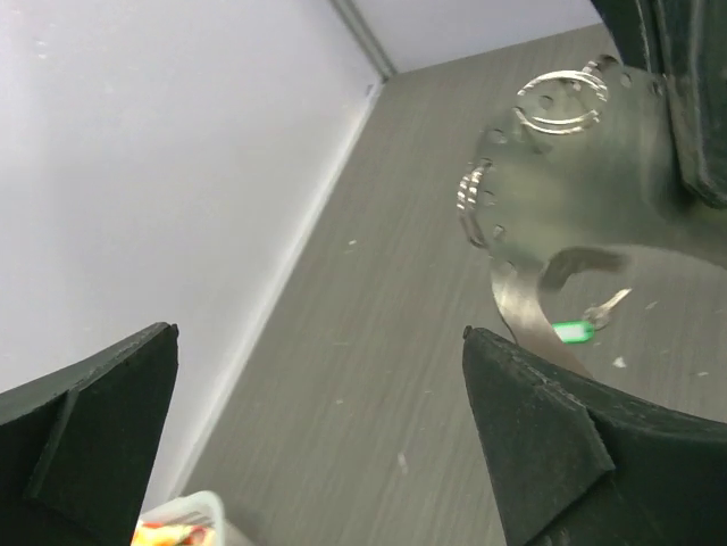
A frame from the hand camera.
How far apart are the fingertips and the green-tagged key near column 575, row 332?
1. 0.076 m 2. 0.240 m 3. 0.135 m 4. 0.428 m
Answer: 4. 0.428 m
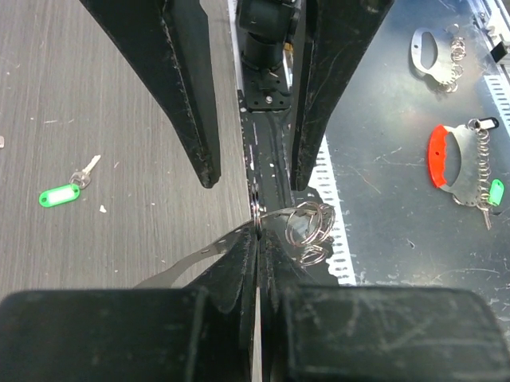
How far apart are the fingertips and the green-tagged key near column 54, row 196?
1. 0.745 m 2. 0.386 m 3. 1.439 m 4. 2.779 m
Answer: 2. 0.386 m
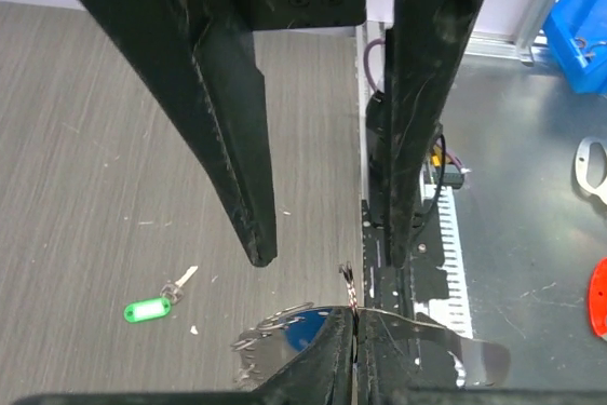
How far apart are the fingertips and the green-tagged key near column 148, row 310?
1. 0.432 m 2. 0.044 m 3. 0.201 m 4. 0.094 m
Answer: 1. 0.432 m
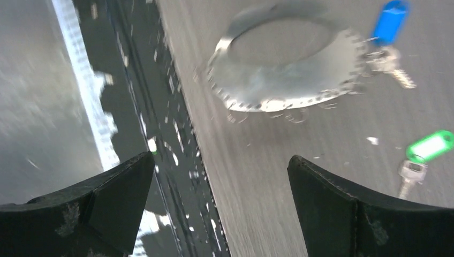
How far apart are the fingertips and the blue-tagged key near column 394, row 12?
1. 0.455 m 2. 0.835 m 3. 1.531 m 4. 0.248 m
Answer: 4. 0.248 m
